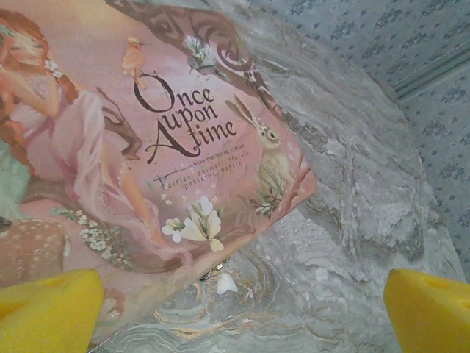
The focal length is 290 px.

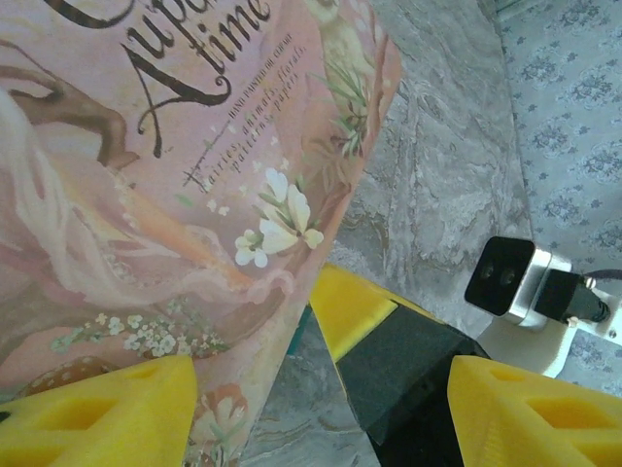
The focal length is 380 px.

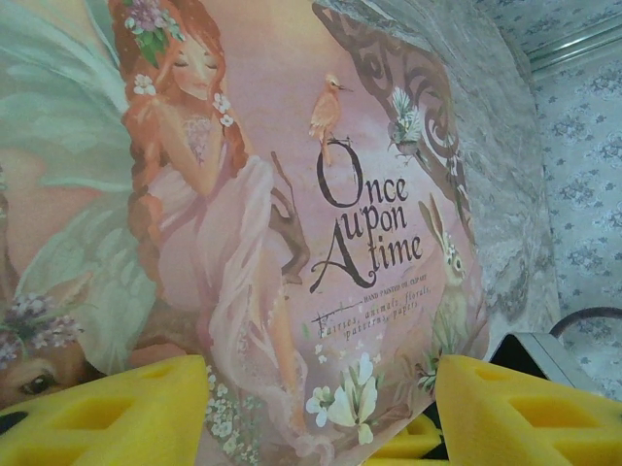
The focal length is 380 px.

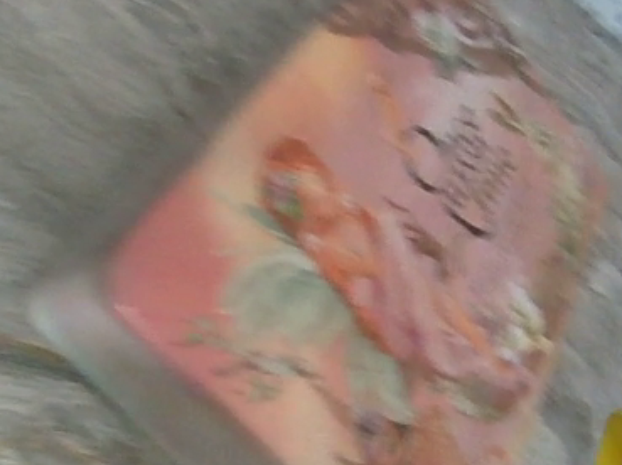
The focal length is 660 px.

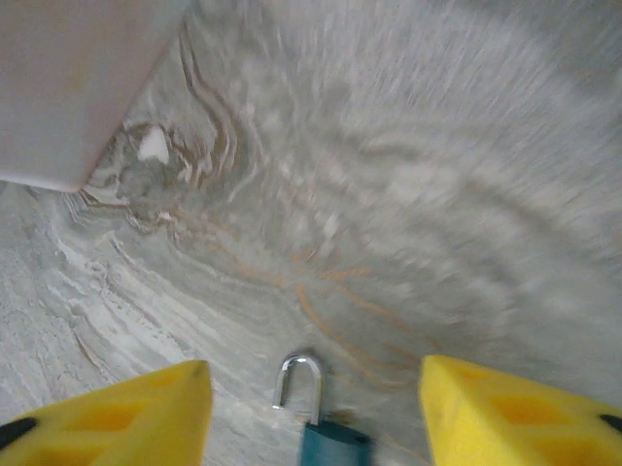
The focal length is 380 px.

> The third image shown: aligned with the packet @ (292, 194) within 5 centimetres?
Yes.
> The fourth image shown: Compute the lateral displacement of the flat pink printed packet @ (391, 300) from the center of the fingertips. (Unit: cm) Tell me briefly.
Approximately 4.6 centimetres to the right.
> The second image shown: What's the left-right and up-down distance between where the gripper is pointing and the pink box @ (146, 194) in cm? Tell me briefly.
About 4.1 centimetres to the left and 4.0 centimetres up.
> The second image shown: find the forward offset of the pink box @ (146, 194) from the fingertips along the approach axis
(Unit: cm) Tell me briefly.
About 1.6 centimetres.
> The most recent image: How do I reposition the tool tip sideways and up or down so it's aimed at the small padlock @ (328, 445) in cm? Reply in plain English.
Needs 0.4 centimetres to the right and 5.0 centimetres down to point at the small padlock @ (328, 445).
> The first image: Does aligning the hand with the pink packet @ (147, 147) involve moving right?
No.
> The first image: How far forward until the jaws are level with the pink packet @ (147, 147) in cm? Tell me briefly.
About 8.4 centimetres.
